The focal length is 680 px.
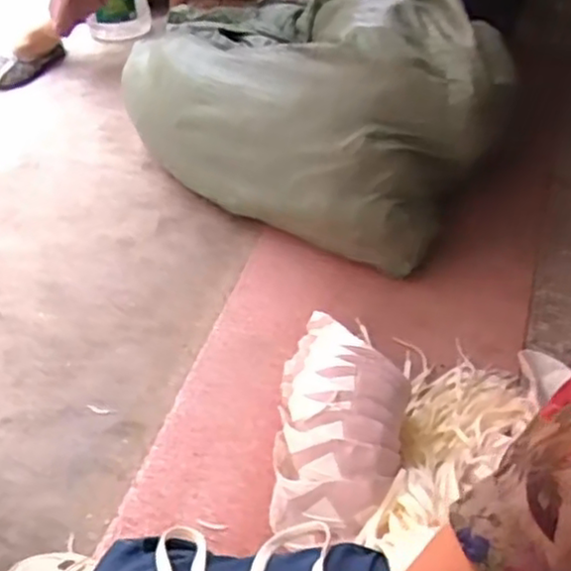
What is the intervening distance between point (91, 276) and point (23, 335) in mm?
175

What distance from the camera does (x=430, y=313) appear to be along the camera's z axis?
118.8 centimetres

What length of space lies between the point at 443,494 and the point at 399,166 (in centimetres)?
54.1

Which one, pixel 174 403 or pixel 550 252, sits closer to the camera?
pixel 174 403

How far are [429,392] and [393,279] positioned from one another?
234 millimetres

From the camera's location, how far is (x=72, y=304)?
4.083 feet

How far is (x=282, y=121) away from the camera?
1127 mm

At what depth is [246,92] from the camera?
1146 millimetres

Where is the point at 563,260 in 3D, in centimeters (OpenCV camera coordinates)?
(52.0, -4.7, 128.4)

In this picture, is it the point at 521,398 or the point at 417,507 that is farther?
the point at 521,398

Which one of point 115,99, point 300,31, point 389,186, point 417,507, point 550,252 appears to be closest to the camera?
point 417,507

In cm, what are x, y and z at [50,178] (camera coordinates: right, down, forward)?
(-51.6, -23.3, 148.3)

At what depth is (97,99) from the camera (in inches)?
69.10

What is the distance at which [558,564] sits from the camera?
283 millimetres

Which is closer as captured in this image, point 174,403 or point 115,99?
point 174,403

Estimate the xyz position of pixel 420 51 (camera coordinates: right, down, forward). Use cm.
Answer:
(22.7, -39.4, 115.1)

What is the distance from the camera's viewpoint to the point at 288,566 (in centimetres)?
46.3

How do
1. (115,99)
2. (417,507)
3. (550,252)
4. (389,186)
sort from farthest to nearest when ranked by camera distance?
1. (115,99)
2. (550,252)
3. (389,186)
4. (417,507)

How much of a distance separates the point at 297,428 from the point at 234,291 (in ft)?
1.323

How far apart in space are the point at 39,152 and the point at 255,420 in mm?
883

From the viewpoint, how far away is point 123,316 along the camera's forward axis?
3.976 ft

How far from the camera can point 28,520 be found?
3.131ft

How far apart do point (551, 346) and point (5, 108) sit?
1386 mm
